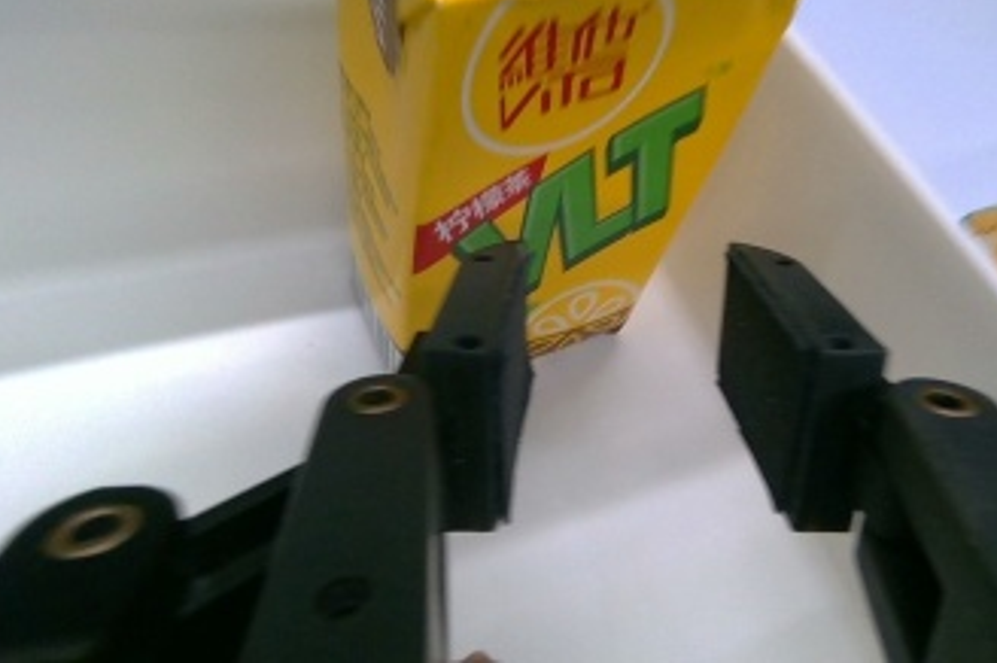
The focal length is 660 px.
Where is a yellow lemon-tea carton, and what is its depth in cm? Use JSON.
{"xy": [554, 56], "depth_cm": 9.3}
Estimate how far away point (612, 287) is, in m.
0.16
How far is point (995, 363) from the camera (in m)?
0.12
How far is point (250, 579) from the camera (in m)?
0.06
